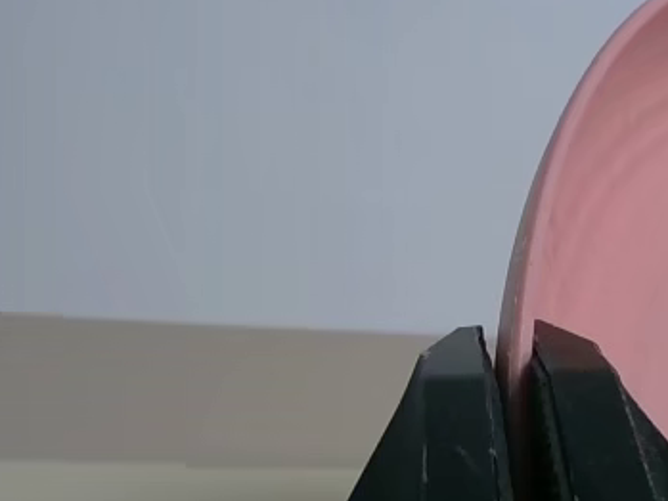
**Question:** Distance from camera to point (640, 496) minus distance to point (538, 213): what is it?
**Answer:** -3.0 centimeters.

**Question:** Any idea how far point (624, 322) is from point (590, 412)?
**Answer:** 5.7 centimeters.

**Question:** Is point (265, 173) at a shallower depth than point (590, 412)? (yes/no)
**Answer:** No.

